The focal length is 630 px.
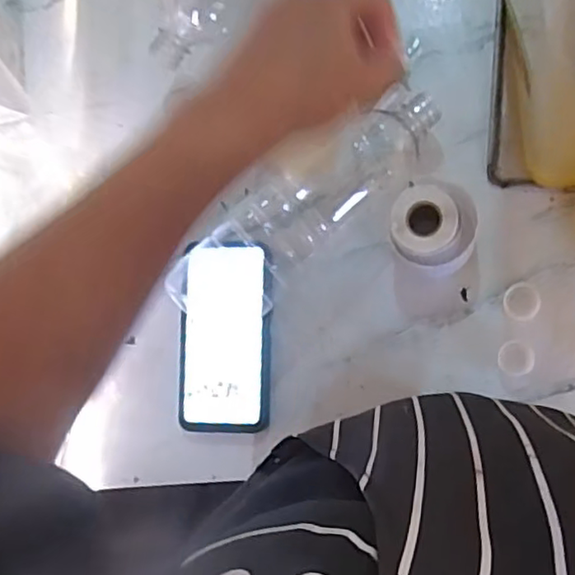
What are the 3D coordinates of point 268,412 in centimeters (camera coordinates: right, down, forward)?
(-1.6, 10.9, 55.0)

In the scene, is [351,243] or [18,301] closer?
[18,301]

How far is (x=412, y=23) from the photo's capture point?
1.880 feet

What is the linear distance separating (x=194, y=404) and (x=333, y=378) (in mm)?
126

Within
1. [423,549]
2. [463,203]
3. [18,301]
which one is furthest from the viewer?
[463,203]

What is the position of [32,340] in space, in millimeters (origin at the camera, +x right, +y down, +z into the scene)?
(-109, 24, 293)

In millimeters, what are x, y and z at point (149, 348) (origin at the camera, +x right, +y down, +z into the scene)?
(-123, 56, 594)

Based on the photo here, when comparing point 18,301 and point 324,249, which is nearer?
point 18,301

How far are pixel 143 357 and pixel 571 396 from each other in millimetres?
378

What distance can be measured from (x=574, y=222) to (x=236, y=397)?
0.328 meters

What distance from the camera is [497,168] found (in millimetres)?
536

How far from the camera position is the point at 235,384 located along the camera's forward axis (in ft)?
1.843

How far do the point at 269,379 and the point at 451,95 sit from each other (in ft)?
0.964

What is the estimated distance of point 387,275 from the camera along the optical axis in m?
0.551

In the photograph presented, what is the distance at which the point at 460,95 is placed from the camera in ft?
1.830

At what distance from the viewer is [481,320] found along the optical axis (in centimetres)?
52.3

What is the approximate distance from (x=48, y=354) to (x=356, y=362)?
0.303 meters

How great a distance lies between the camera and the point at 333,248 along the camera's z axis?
0.548m

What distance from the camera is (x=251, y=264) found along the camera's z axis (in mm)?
566

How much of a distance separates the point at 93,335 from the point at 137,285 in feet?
0.103

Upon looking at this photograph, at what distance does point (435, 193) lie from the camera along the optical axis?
495 millimetres

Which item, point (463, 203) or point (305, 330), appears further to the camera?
point (305, 330)

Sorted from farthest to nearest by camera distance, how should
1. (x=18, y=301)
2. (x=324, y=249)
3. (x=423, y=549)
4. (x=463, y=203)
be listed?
(x=324, y=249), (x=463, y=203), (x=18, y=301), (x=423, y=549)
